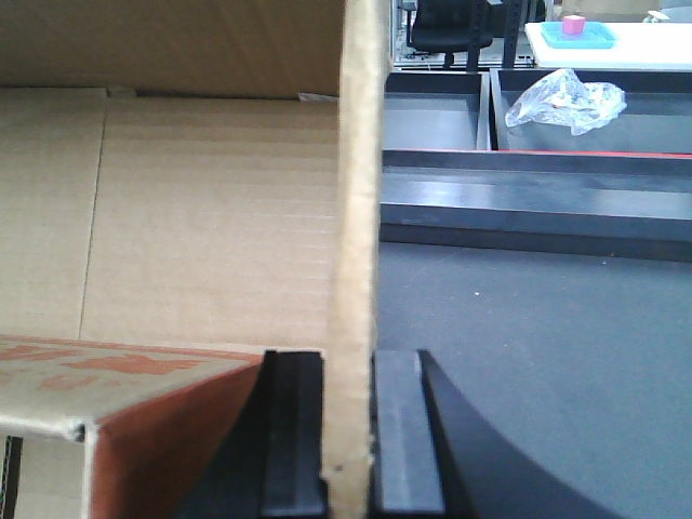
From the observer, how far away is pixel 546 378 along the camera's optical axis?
0.634 metres

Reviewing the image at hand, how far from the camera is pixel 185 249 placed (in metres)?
0.268

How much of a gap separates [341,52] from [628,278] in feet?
2.011

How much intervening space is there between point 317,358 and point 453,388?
0.088 ft

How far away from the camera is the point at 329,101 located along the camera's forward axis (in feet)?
1.018

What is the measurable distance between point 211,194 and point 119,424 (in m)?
0.179

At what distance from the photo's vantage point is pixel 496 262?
76.6 cm

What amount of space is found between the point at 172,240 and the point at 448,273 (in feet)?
1.808

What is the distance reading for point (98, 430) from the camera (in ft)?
0.342

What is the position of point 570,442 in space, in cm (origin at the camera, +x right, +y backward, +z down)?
(24.1, -57.7, 21.4)

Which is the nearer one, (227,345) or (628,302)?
(227,345)

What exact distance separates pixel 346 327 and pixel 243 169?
0.206m

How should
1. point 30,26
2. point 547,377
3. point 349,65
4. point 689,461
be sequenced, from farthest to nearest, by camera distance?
point 547,377 > point 689,461 > point 30,26 > point 349,65

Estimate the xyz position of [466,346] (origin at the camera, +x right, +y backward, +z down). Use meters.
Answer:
(0.156, -0.690, 0.134)

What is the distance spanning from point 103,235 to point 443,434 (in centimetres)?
25.8

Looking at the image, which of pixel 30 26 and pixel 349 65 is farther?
pixel 30 26

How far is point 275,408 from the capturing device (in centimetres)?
9.0

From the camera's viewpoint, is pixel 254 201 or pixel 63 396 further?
pixel 254 201

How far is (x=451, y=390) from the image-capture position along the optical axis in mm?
92

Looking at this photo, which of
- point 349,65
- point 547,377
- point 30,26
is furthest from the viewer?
point 547,377

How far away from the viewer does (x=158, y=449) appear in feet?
0.388

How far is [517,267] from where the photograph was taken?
75.6cm

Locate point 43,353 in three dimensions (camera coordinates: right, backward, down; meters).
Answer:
(-0.125, -0.224, 0.046)
